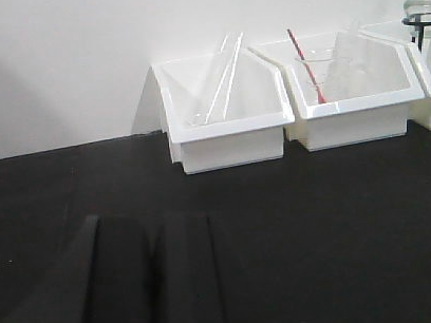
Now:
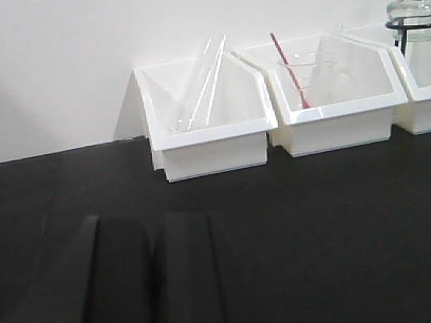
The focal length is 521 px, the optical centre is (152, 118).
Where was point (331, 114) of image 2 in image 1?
[347, 109]
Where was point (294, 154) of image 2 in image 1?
[310, 148]
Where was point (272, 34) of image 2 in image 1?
[288, 30]
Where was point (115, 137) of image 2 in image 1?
[133, 131]
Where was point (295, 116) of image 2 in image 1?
[311, 111]
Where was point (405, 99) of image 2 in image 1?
[421, 95]
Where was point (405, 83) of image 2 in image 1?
[421, 79]
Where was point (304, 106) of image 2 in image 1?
[321, 101]
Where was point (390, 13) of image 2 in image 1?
[407, 9]
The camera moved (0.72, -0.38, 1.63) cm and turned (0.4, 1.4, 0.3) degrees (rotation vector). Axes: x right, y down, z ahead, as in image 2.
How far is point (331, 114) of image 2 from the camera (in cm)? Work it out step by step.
Match in image 1: (347, 109)
Lens distortion: small
With the camera's turn undone = (347, 109) rotated by (-0.4, -1.4, -0.3) degrees = (333, 112)
Disparity in x = 333 - 331 = 2 px, too small to triangulate
Estimated depth ~ 62.8 cm
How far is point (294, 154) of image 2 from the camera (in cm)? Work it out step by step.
Match in image 1: (310, 148)
Lens distortion: small
With the camera's turn undone = (310, 148) rotated by (-0.4, -1.4, -0.3) degrees = (296, 151)
Disparity in y = 151 - 154 = -3 px, too small to triangulate
Estimated depth ~ 66.1 cm
